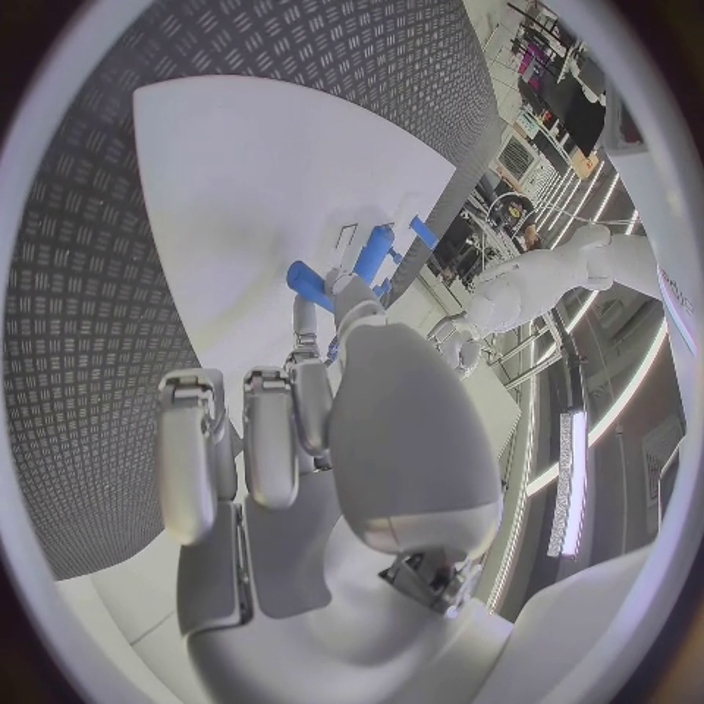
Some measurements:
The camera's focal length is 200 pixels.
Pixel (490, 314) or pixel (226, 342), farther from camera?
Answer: pixel (490, 314)
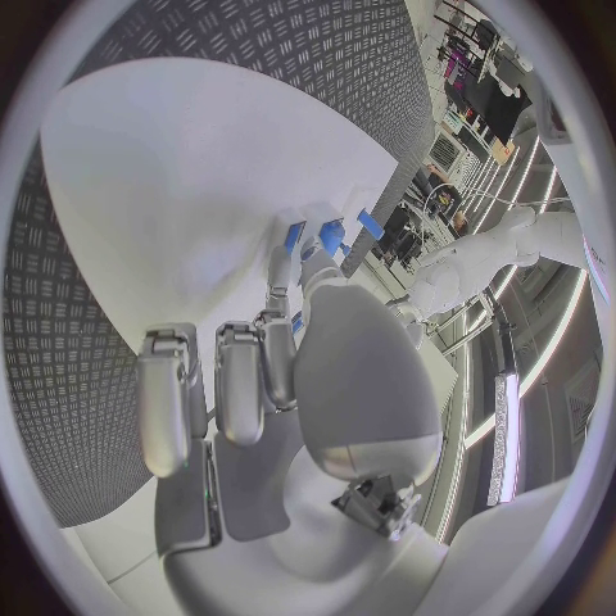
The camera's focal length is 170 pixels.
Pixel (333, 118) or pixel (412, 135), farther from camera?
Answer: pixel (412, 135)
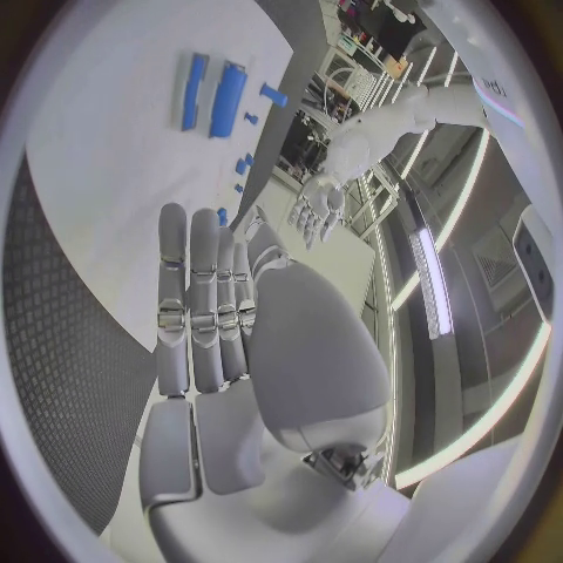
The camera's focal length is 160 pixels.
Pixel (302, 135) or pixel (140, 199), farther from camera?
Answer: pixel (302, 135)
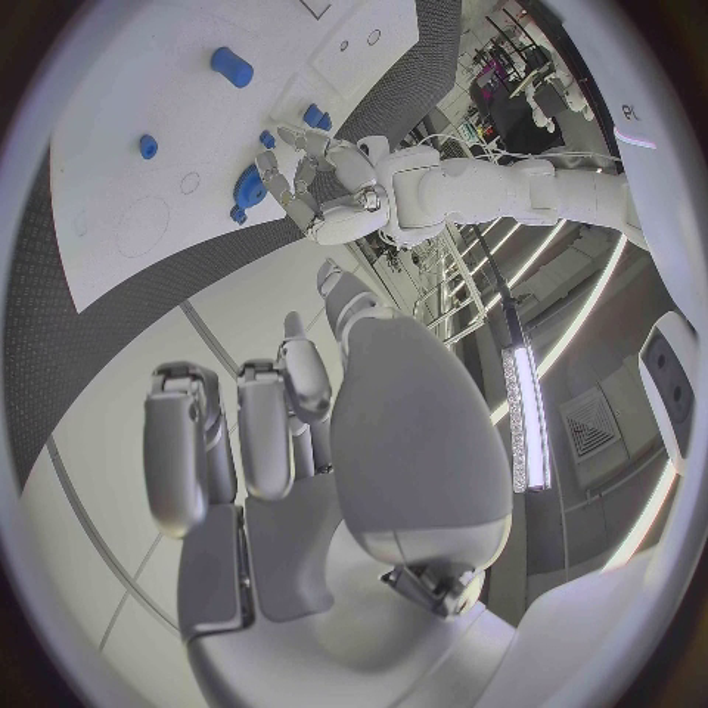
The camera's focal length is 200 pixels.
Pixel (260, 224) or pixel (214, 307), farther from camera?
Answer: pixel (214, 307)
